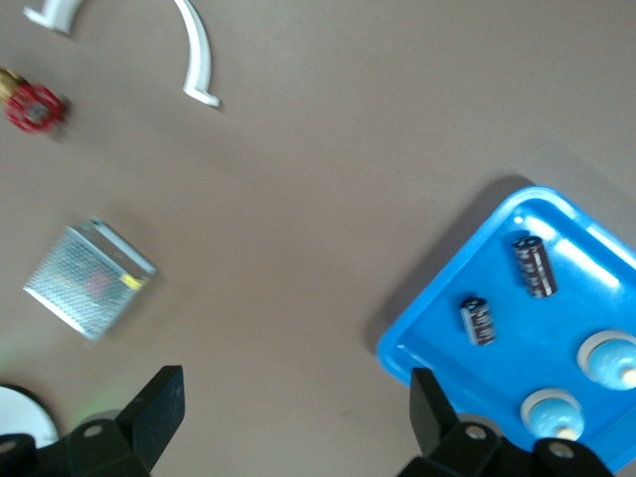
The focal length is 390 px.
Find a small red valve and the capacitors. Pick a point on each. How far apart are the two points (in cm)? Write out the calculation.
Small red valve: pixel (32, 104), depth ≈ 39.0 cm
Capacitors: pixel (478, 321), depth ≈ 41.9 cm
Offset across the image ≈ 51.9 cm
Depth offset = 41.9 - 39.0 = 2.9 cm
Straight-line distance = √(offset across the image² + depth offset²) = √(51.9² + 2.9²) = 52.0 cm
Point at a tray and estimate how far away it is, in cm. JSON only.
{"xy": [517, 343], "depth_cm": 45.3}
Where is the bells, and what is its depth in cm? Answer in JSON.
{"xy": [554, 412], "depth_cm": 44.0}
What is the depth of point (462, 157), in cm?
40.0
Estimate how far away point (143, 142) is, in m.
0.427
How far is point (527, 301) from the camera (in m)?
0.437
